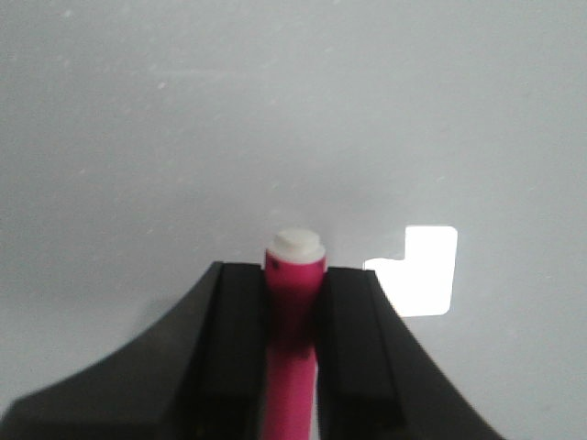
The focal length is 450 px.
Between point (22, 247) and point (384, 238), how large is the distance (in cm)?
11.4

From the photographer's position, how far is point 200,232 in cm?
14.6

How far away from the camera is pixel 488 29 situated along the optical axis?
133mm

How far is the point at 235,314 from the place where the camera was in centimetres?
9.4

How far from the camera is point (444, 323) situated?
151 millimetres

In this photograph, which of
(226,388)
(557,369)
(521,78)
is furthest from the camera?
(557,369)

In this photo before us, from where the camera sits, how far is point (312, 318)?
11.0 centimetres

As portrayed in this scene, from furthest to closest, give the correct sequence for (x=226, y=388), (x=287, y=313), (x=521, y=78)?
(x=521, y=78) → (x=287, y=313) → (x=226, y=388)

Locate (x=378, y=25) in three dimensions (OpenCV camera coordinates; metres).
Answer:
(0.025, -0.052, 0.136)

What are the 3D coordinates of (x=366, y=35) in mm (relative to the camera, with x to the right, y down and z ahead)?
(22, -50, 136)

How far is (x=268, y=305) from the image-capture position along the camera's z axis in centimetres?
10.8

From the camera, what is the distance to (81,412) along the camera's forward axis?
0.204ft

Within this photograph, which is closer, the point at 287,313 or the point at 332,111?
the point at 287,313

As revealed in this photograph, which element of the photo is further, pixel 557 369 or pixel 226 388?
pixel 557 369

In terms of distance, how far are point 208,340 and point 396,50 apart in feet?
0.325

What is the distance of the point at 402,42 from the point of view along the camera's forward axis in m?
0.135

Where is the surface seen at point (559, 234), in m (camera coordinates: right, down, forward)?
(0.086, 0.011, 0.147)

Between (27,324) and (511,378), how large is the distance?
0.529ft

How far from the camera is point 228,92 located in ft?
0.456

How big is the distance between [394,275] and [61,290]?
0.107 m

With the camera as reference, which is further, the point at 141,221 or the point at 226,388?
the point at 141,221

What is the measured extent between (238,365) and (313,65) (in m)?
0.093
